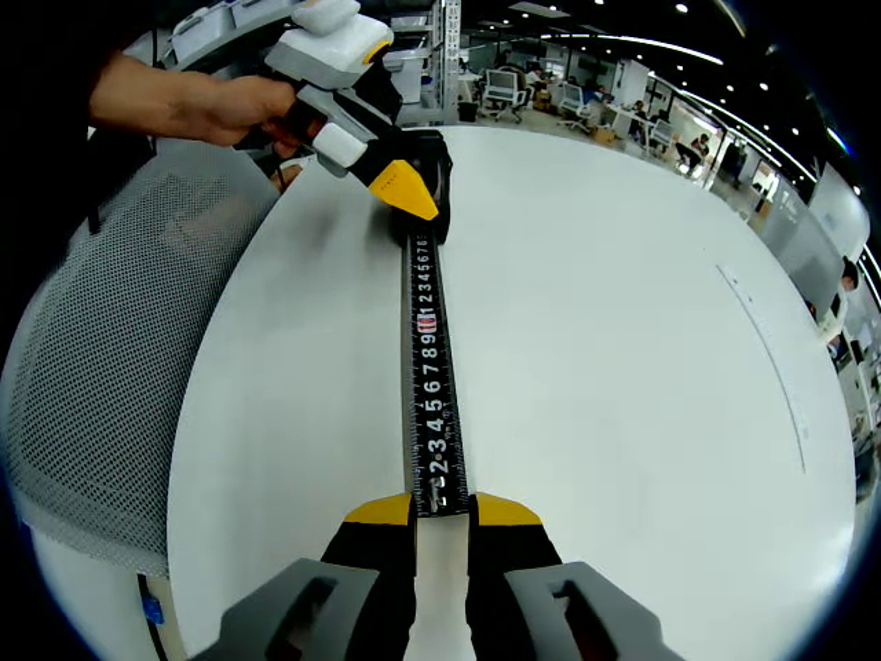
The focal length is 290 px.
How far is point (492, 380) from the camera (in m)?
0.161
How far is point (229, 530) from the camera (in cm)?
10.5
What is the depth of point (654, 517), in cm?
11.5
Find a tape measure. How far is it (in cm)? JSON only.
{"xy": [435, 433], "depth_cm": 12.4}
